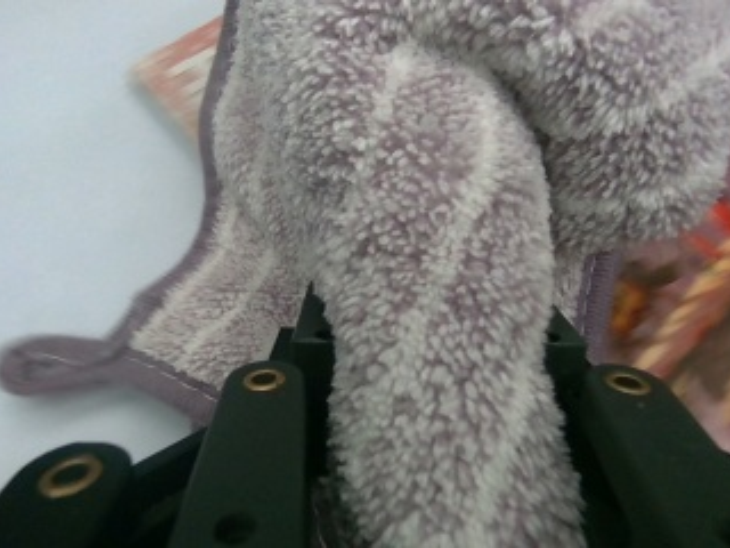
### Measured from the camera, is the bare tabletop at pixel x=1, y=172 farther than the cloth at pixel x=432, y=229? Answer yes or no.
yes

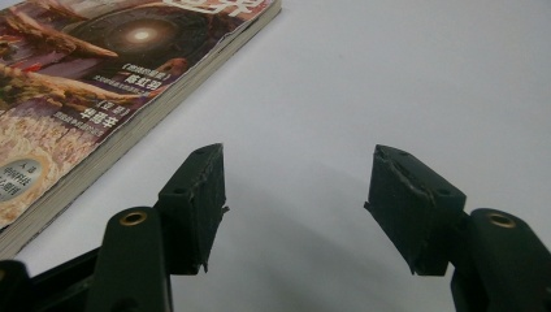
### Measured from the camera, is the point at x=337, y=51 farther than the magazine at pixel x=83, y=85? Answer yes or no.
yes

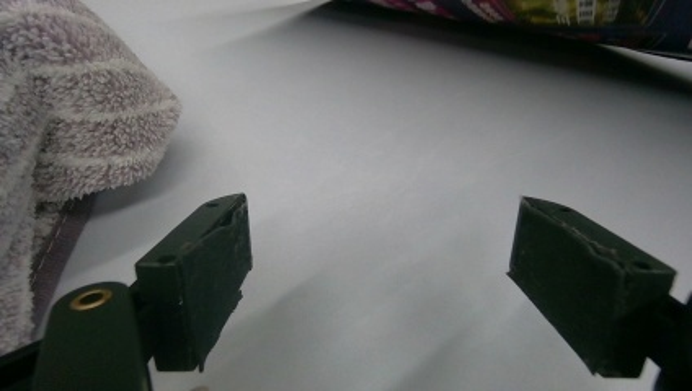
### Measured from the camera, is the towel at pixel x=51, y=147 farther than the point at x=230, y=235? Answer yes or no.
yes

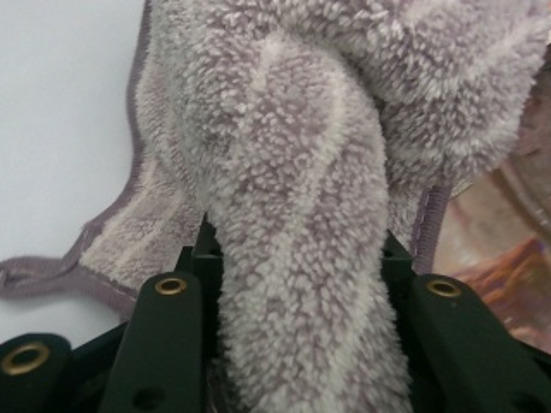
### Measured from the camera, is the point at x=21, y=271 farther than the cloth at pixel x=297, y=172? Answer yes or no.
yes

